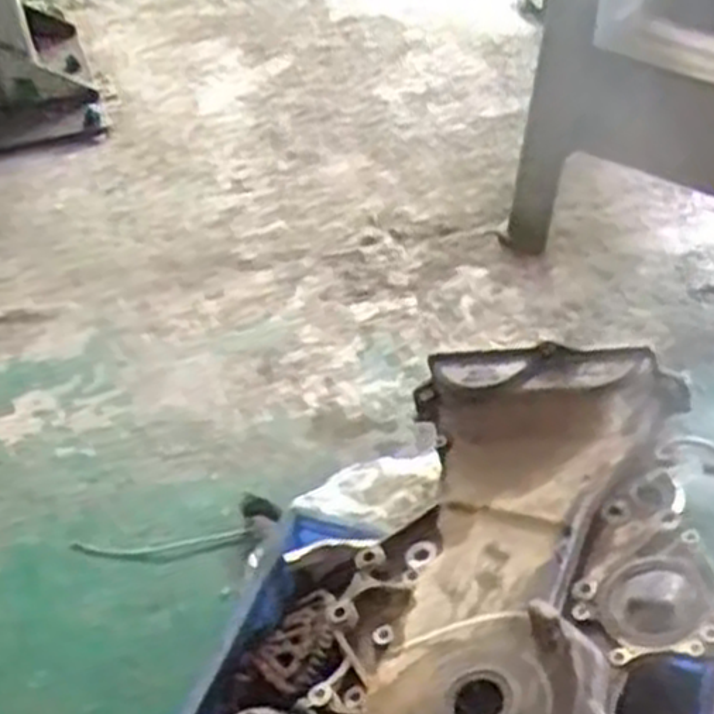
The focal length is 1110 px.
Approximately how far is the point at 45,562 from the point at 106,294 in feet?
1.493

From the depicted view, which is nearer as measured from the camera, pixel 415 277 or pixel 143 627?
pixel 143 627

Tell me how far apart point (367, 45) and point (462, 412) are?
47.44 inches

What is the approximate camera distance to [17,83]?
5.886 feet

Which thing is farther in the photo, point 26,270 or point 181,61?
point 181,61

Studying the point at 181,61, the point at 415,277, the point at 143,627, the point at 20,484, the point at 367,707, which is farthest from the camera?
the point at 181,61

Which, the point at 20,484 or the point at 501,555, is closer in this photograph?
the point at 501,555

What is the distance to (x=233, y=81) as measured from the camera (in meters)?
1.974

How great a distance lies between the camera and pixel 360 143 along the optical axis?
5.834ft

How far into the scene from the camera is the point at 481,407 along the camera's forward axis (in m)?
0.969

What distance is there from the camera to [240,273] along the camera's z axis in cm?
153.6

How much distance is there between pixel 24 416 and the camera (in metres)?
1.327

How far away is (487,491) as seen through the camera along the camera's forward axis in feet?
3.054

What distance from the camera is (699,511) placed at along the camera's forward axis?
1.137 m

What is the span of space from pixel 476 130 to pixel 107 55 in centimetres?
62.6

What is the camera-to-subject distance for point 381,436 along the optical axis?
1.286m

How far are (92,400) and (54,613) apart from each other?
1.012 feet

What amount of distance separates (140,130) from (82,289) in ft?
1.630

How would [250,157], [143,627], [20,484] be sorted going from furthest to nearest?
[250,157] → [20,484] → [143,627]

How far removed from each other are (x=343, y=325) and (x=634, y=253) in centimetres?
40.5

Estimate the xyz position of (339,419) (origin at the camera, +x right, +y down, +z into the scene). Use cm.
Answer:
(-1.9, 7.4, 130.6)

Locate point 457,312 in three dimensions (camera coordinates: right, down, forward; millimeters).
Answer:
(132, -57, 1437)

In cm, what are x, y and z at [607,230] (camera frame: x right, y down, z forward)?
(35.0, -17.6, 152.8)
